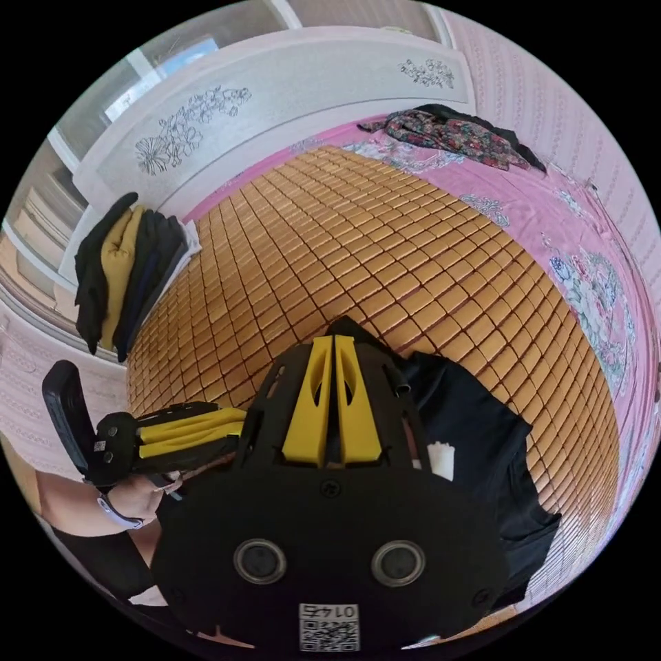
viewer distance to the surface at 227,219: 0.483 m
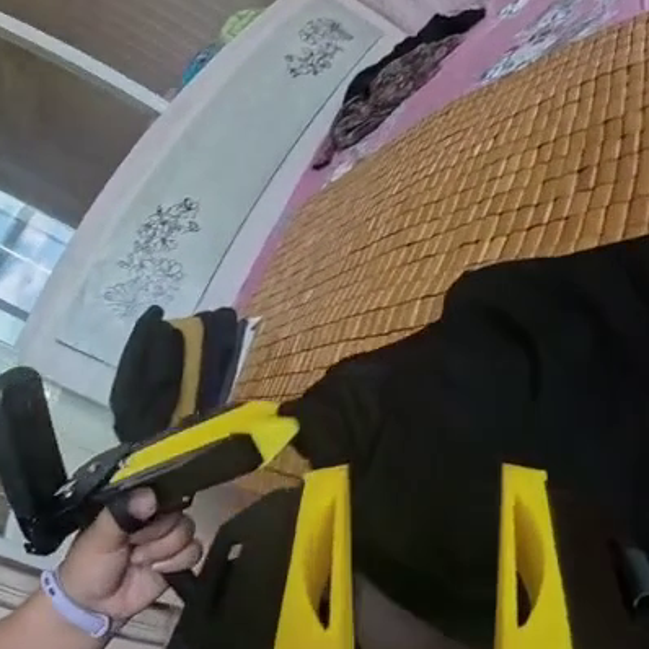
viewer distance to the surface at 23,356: 1.444 m
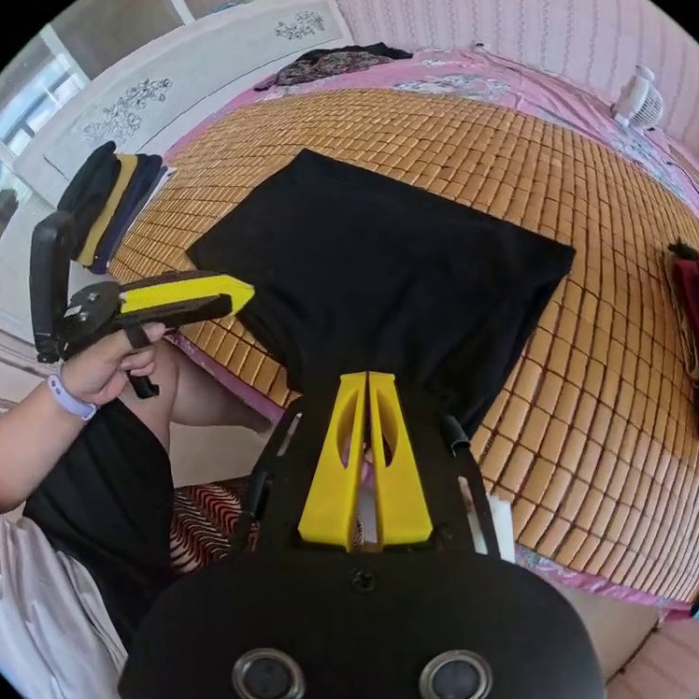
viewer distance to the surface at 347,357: 0.310 m
